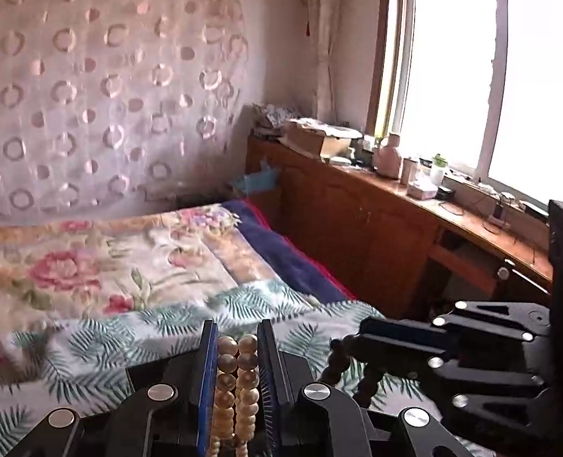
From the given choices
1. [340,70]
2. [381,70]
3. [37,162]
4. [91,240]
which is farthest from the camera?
[340,70]

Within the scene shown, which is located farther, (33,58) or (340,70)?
(340,70)

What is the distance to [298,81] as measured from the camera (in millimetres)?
2248

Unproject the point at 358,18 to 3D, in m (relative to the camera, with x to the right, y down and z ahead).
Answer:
(0.563, -1.404, 1.815)

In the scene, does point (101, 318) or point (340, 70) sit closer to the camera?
point (101, 318)

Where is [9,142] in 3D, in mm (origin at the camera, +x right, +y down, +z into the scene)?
(-1529, -535, 1336)

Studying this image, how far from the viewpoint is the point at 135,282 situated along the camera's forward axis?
0.95 meters

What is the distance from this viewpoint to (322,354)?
0.44 metres

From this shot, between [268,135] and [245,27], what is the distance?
0.80m

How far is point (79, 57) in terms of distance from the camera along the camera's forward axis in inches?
55.48

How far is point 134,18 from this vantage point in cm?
149.6

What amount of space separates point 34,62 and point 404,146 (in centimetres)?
215.4

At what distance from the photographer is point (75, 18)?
4.221 ft

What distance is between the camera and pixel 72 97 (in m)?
1.49

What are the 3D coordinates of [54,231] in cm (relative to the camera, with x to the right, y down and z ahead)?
(-92.9, 0.1, 110.8)

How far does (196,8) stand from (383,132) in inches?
56.78

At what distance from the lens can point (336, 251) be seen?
5.854ft

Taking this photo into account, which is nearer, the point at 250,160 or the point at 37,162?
the point at 37,162

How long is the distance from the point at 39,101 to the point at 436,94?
2.31m

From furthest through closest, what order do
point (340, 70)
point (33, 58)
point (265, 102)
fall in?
point (265, 102) > point (340, 70) > point (33, 58)

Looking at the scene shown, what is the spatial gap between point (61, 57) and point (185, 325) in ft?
5.48

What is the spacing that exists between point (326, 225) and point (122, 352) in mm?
1400

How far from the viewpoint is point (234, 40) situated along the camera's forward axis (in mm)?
1923
